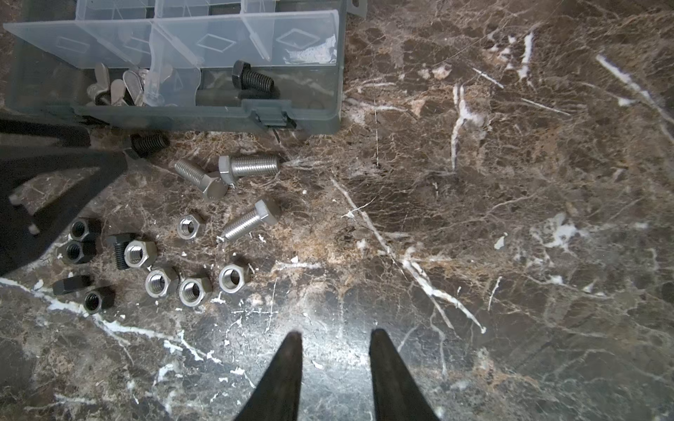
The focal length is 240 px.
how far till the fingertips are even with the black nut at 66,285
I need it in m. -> approximately 0.103 meters
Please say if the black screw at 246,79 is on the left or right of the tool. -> left
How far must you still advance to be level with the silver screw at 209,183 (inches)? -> approximately 5.1 inches
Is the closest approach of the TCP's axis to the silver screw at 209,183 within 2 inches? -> no
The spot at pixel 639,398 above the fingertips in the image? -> no
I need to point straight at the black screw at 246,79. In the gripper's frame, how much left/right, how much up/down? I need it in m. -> left by 0.083 meters, up by 0.090 meters
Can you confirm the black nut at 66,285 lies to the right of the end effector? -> no
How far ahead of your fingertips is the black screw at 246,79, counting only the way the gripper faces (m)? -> approximately 0.178 meters
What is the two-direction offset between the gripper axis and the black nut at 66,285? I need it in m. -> left by 0.252 meters, down by 0.070 meters
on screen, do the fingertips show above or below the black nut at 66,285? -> below
